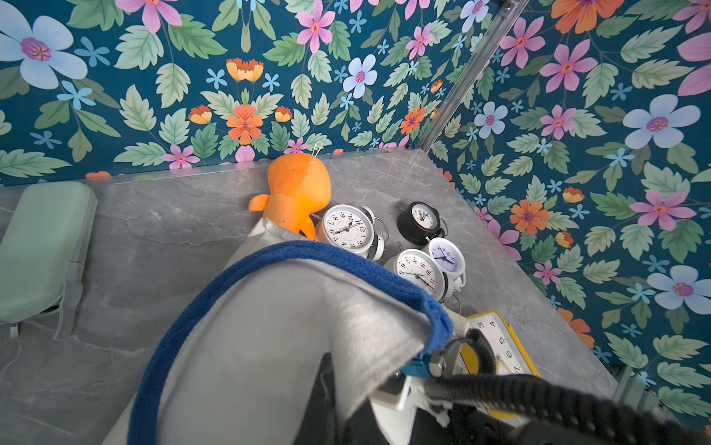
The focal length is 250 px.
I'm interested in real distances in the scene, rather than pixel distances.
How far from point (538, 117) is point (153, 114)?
78.5 centimetres

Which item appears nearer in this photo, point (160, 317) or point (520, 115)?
point (160, 317)

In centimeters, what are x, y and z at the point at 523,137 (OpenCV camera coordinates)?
(44.0, -19.9, 60.5)

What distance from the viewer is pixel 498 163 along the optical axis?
66.1cm

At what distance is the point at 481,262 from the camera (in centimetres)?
60.9

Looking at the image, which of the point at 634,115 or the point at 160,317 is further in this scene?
the point at 634,115

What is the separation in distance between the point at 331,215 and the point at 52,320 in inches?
15.35

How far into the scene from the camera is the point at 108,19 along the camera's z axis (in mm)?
309

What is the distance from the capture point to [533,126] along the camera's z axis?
0.584 metres

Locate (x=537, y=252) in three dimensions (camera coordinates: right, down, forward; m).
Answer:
(0.496, 0.068, 0.633)

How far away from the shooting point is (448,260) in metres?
0.513

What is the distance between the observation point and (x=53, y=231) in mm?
314

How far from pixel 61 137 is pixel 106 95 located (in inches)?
3.75

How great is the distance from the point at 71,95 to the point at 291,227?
1.135 ft

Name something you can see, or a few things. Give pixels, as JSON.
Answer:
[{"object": "blue strap handle", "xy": [269, 259]}]

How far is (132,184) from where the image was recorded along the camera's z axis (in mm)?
433

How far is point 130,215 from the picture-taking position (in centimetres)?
40.2

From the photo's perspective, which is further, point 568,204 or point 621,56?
point 568,204
